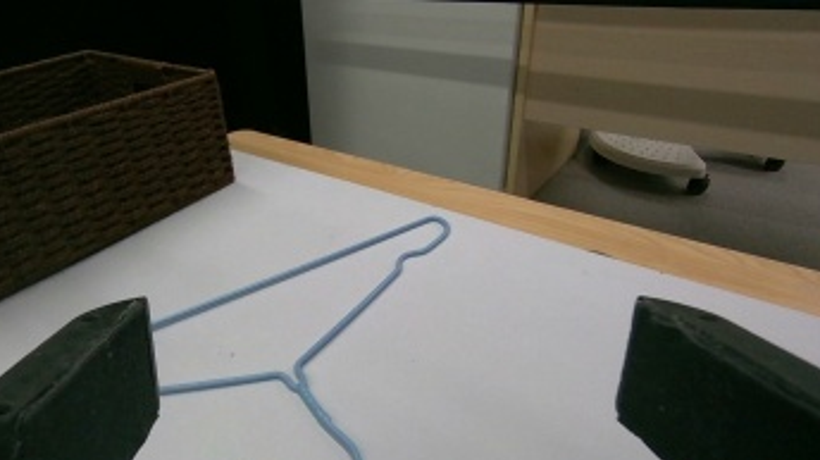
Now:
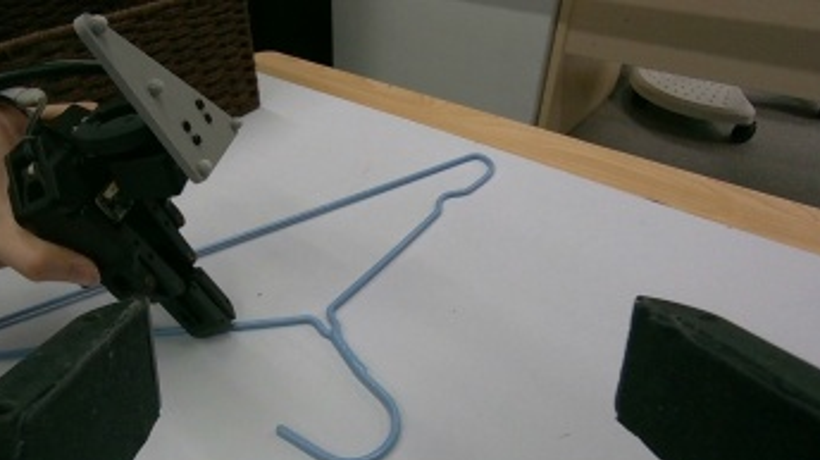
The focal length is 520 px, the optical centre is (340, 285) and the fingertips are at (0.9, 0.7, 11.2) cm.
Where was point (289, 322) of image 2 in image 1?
[259, 379]
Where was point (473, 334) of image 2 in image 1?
[431, 382]
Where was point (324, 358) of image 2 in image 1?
[292, 410]
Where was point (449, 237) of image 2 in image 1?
[409, 293]
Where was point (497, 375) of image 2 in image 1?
[453, 419]
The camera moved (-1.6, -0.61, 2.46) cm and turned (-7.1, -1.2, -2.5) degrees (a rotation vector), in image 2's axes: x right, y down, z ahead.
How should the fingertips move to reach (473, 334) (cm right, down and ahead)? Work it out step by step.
In image 1: (431, 382)
Lens distortion: small
With the camera's turn undone = (431, 382) rotated by (7.1, 1.2, 2.5) degrees = (438, 321)
Disparity in x = 438 − 473 = -35 px
Pixels from centre = 438 − 340 = 98 px
Depth = (focal length × move right − pixels from centre × move ahead) / disparity = (520 × (-1.6) − 98 × 2.46) / (-35) = (-832 − 241.08) / (-35) = -1073.08 / (-35) = 30.7 cm
Right of the camera = (x − centre x) × depth / focal length = (473 − 340) × 30.7 / 520 = 7.9 cm
Down from the camera = (y − centre y) × depth / focal length = (334 − 285) × 30.7 / 520 = 2.9 cm
Offset = (right, down, depth) − fingertips = (7.9, 2.9, 30.7) − (0.9, 0.7, 11.2) = (7.0, 2.2, 19.5) cm
Between the fingers? no
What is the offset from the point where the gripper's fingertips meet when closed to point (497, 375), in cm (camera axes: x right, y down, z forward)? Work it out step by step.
In image 1: (453, 419)
Lens distortion: small
With the camera's turn undone = (453, 419) rotated by (7.1, 1.2, 2.5) degrees = (457, 357)
Disparity in x = 457 − 497 = -40 px
Pixels from centre = 457 − 340 = 117 px
Depth = (focal length × move right − pixels from centre × move ahead) / disparity = (520 × (-1.6) − 117 × 2.46) / (-40) = (-832 − 287.82) / (-40) = -1119.82 / (-40) = 28.0 cm
Right of the camera = (x − centre x) × depth / focal length = (497 − 340) × 28.0 / 520 = 8.5 cm
Down from the camera = (y − centre y) × depth / focal length = (375 − 285) × 28.0 / 520 = 4.8 cm
Offset = (right, down, depth) − fingertips = (8.5, 4.8, 28.0) − (0.9, 0.7, 11.2) = (7.6, 4.1, 16.8) cm
Between the fingers? no
